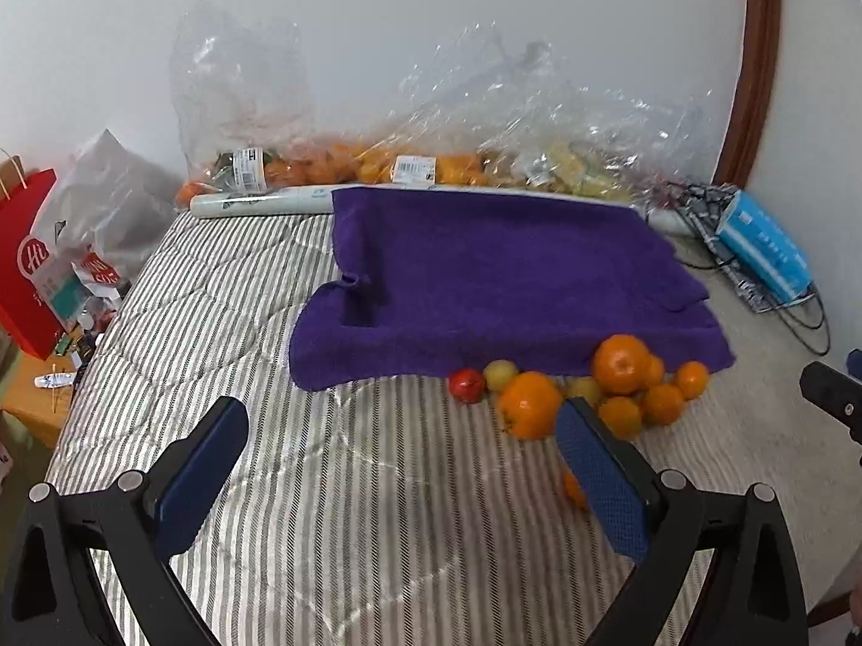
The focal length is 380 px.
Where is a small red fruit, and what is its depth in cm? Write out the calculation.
Position in the image: (464, 383)
Edge pixels: (447, 386), (485, 386)
Apparent span = 485 − 447 = 38 px
Physical span ≈ 2.6 cm
Distance from the camera = focal length × physical span ÷ apparent span = 380 × 2.6 ÷ 38 = 26.0 cm
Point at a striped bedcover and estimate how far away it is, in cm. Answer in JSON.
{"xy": [376, 525], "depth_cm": 18.5}
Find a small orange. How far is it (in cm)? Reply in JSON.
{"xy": [529, 403], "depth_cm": 21.0}
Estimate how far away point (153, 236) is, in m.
0.48
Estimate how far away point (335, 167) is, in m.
0.47
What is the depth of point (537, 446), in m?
0.22
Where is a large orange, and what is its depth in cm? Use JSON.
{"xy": [621, 361], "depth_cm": 21.7}
